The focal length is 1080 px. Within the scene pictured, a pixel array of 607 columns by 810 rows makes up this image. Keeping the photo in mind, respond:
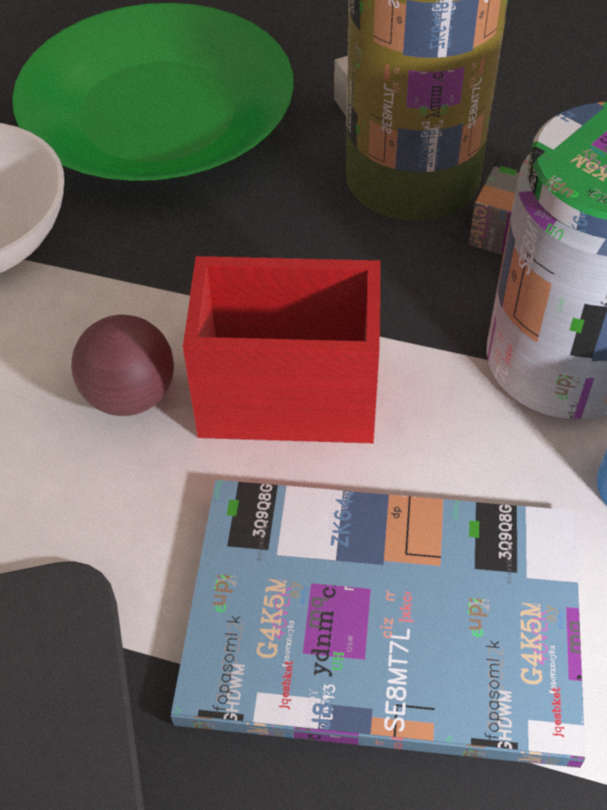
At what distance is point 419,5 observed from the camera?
22.11 inches

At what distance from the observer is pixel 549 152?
496 millimetres

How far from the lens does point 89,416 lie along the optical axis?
0.60 meters

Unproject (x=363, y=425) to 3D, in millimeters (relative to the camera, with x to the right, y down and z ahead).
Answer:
(32, 11, 570)

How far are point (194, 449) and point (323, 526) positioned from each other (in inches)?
3.50

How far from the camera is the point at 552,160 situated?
49.3 cm

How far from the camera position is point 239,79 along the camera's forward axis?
0.76 meters

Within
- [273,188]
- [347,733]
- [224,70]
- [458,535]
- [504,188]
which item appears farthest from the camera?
[224,70]

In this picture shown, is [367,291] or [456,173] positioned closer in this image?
[367,291]

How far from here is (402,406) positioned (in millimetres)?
597

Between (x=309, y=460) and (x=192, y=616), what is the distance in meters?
0.11

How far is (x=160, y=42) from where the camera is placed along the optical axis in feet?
2.56

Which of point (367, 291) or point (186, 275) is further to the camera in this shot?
point (186, 275)

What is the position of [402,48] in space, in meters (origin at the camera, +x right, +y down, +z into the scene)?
(0.053, -0.192, 0.585)

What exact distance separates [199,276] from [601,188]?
0.20 m

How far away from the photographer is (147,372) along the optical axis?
0.56 m

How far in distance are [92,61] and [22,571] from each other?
15.89 inches
